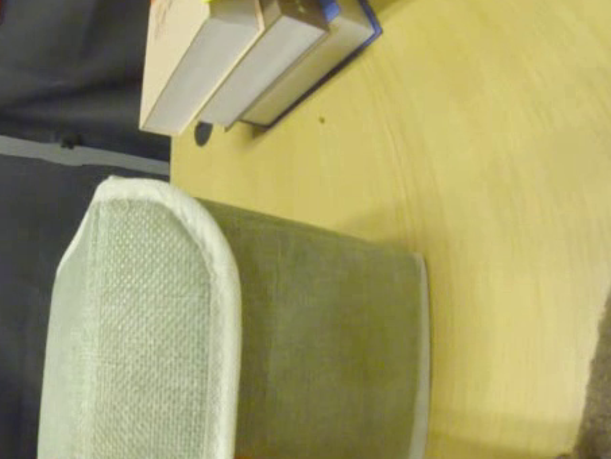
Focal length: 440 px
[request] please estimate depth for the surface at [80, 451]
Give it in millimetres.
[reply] 104 millimeters
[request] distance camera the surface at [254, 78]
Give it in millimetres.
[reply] 331 millimeters
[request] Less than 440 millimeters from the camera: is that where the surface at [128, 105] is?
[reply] no
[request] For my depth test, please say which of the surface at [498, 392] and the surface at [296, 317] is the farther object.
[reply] the surface at [498, 392]
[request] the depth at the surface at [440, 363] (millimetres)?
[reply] 229 millimeters
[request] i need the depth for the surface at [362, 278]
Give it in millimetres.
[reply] 204 millimeters
